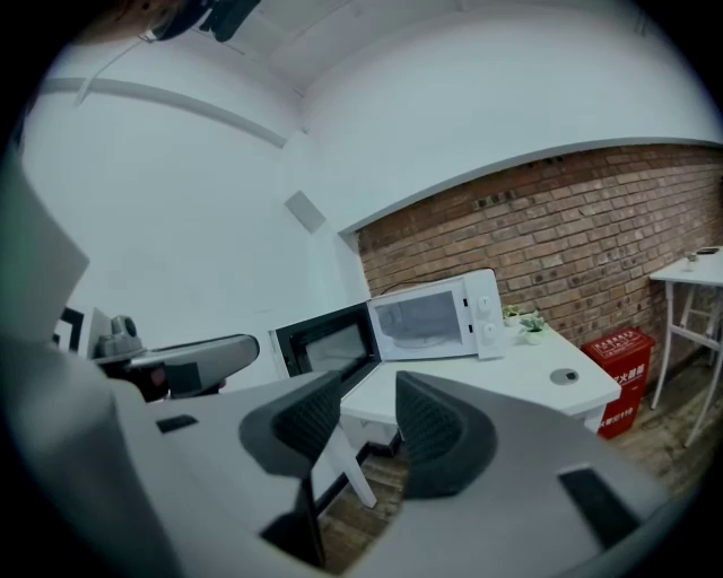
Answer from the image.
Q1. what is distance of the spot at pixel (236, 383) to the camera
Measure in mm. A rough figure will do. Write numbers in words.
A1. Four hundred eighty-nine millimetres

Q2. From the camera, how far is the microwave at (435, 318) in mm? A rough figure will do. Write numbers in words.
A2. Seven hundred seventy-one millimetres

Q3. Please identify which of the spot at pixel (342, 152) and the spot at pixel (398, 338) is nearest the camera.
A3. The spot at pixel (398, 338)

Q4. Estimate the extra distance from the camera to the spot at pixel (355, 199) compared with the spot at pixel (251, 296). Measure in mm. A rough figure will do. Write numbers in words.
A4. Two hundred twenty-two millimetres

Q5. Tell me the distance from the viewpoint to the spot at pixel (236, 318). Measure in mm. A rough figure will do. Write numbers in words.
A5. Five hundred sixty-three millimetres

